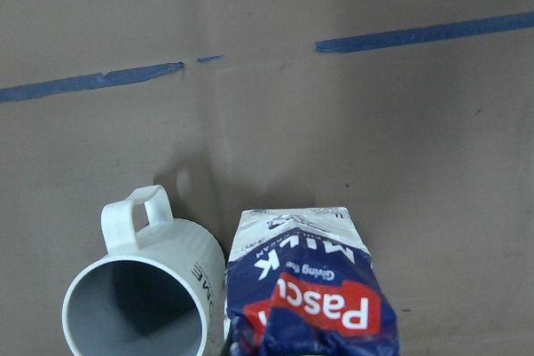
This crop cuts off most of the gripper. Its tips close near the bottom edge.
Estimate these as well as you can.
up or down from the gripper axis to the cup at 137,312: down
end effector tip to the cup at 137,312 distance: 18.2 centimeters
